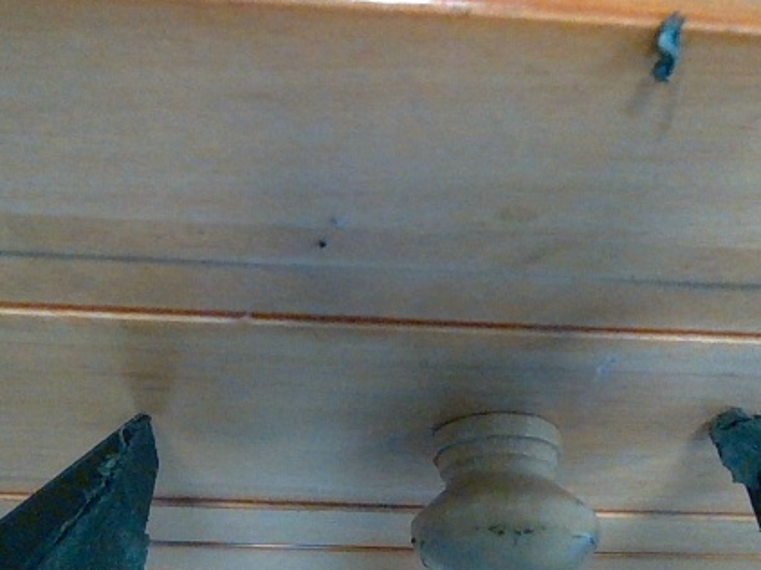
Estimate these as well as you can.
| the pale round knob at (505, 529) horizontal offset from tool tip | right by 0.3 inches |
